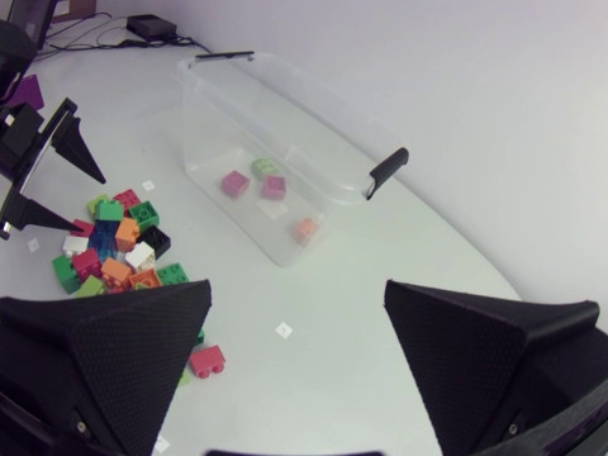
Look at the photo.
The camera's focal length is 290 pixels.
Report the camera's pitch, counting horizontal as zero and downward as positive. 45 deg.
